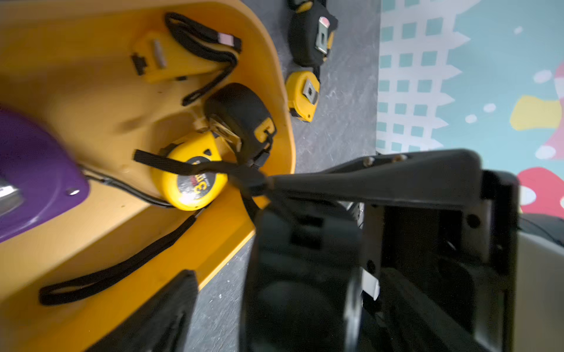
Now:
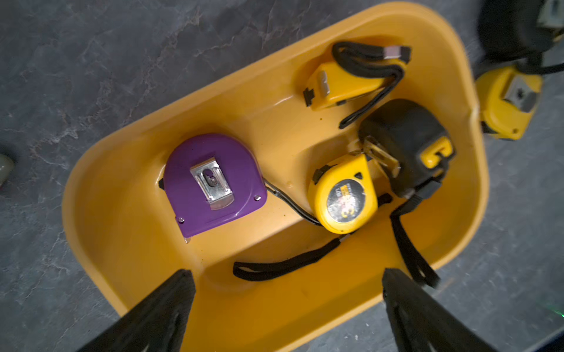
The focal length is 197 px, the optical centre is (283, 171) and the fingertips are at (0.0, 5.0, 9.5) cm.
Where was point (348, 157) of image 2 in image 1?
[195, 135]
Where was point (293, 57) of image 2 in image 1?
[109, 11]
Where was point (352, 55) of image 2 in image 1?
[188, 31]
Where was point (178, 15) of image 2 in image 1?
out of view
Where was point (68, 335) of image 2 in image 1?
out of view
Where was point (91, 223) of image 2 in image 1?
out of view
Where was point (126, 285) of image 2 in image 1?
out of view
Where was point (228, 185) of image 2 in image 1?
[9, 182]
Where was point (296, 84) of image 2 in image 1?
[120, 46]
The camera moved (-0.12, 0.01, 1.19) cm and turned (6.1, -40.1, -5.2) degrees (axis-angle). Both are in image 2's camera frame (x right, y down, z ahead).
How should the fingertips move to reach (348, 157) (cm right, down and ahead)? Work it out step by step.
Same point in image 1: (195, 135)
Lens distortion: small
With the camera's turn undone = (195, 135) rotated by (-6.1, 40.1, 5.2) degrees = (342, 157)
Parallax in x = 342 − 348 = -6 px, too small to triangulate
Depth by eye ≈ 17.0 cm
Right of the camera = (x − centre x) × depth / focal length = (348 − 283) × 17.0 / 197 = 5.6 cm
Down from the camera = (y − centre y) × depth / focal length = (157 − 171) × 17.0 / 197 = -1.2 cm
Offset = (right, down, depth) − fingertips = (5.6, -1.2, 17.0) − (0.0, 5.0, 9.5) = (5.6, -6.2, 7.5) cm
Is that point where the fingertips would close? no
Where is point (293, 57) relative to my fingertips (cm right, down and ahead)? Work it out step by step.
Same point in image 1: (109, 11)
Lens distortion: small
With the camera's turn undone = (109, 11) rotated by (-6.1, 40.1, 5.2) degrees = (292, 69)
Parallax in y = 69 − 57 = 12 px
Pixels from centre = 69 − 171 = -102 px
Depth = (focal length × move down − pixels from centre × move ahead) / parallax = (197 × 0.01 − (-102) × 1.19) / 12 = (1.97 − (-121.38)) / 12 = 123.35 / 12 = 10.3 cm
Right of the camera ≈ 0.5 cm
Down from the camera ≈ -5.7 cm
Offset = (right, down, depth) − fingertips = (0.5, -5.7, 10.3) − (0.0, 5.0, 9.5) = (0.5, -10.7, 0.8) cm
Is that point where the fingertips would close? no
